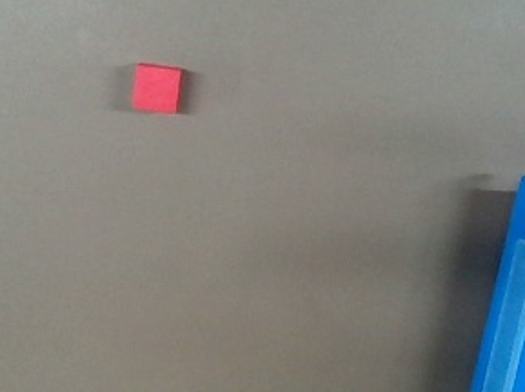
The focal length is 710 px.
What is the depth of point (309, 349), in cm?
62.2
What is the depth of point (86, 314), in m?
0.62
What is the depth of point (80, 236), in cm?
60.5
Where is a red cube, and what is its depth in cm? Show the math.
Location: (157, 80)
Opposite edges: (155, 111), (159, 65)
Span in the image = sqrt((159 - 155)^2 + (111 - 65)^2) = 46 px
True span: about 3.6 cm
Distance from the camera = focal length * true span / span in the image = 710 * 3.6 / 46 = 55.6 cm
